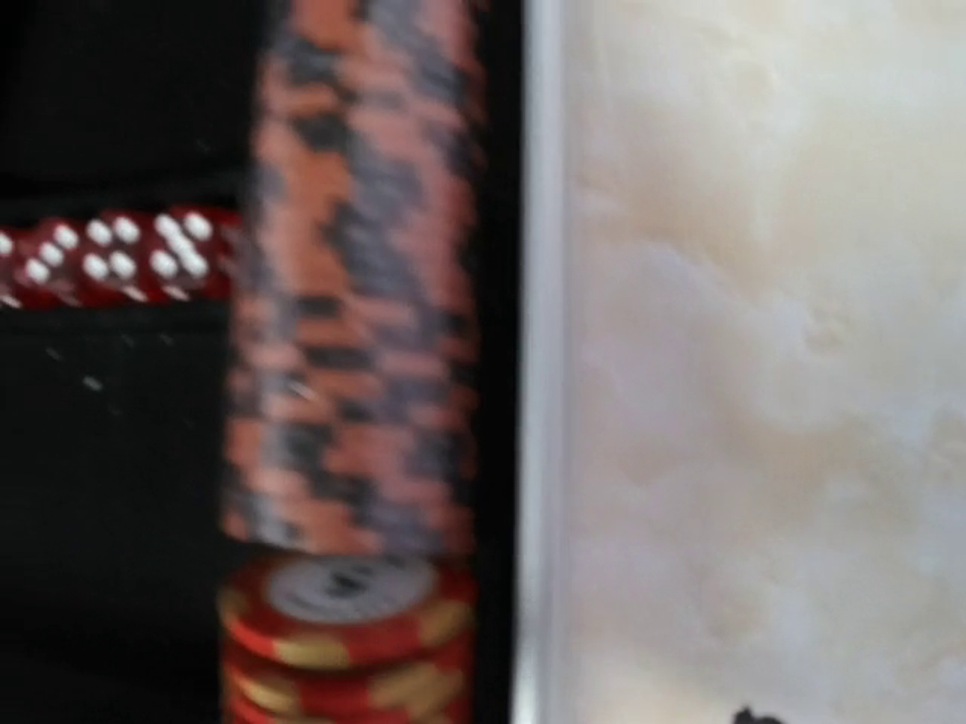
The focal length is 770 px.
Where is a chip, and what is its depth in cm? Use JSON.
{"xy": [334, 611], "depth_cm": 10.3}
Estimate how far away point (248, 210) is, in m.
0.113
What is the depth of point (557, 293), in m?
0.140
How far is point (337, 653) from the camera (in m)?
0.098
